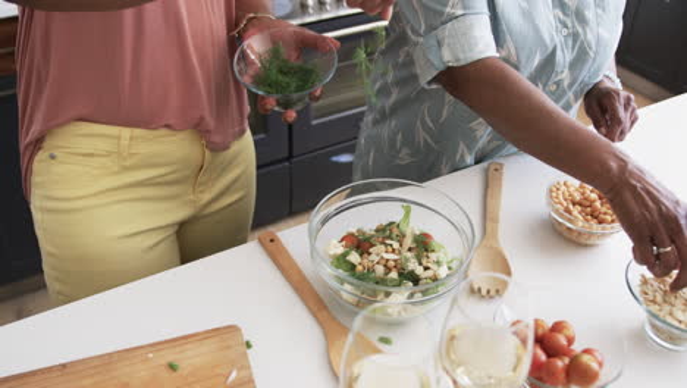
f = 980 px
**Give an estimate of the distance between the wooden serving spoon at [313, 302] and the glass bowl with herbs at [391, 244].**
0.15 m.

**Can you tell how far the wooden serving spoon at [313, 302] is from the camera?**
1.48 m.

**Give me the direct distance from the spot at pixel [543, 133] to the yellow trousers at [134, 205].**
0.68 m.

